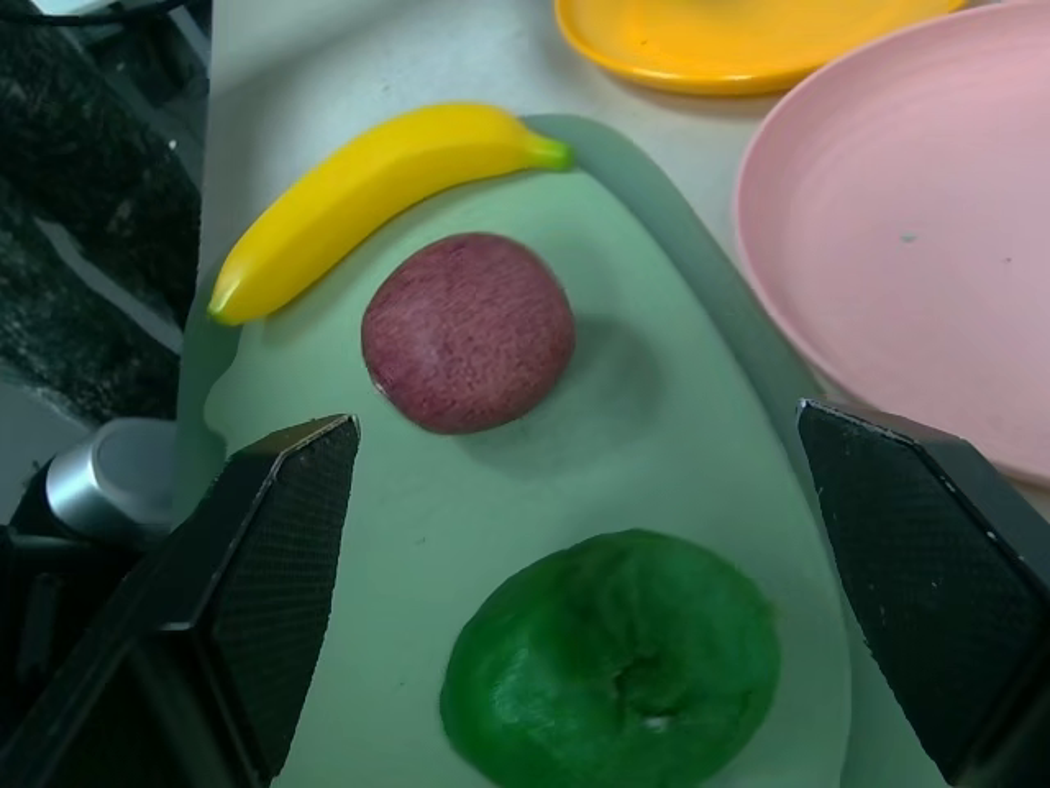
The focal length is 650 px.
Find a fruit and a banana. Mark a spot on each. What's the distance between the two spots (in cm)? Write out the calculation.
Fruit: pixel (617, 665), depth ≈ 12.3 cm
Banana: pixel (435, 148), depth ≈ 26.8 cm
Gap in the image plane ≈ 16.2 cm
Depth gap = 26.8 - 12.3 = 14.5 cm
Total distance = √(gap in the image plane² + depth gap²) = √(16.2² + 14.5²) = 21.7 cm
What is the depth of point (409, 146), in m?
0.268
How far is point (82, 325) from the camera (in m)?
0.596
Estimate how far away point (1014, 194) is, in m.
0.212
